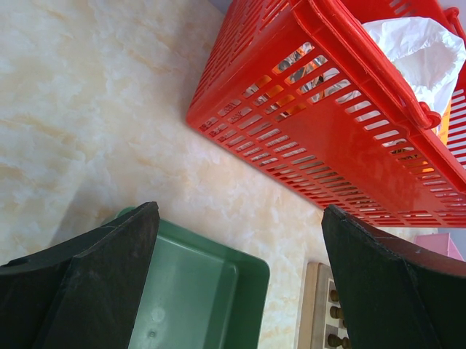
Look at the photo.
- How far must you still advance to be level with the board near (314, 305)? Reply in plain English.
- Something like 3.9 cm.
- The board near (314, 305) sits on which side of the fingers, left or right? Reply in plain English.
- I'm going with right.
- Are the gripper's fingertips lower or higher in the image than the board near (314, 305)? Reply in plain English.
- In the image, the gripper's fingertips appear higher than the board near (314, 305).
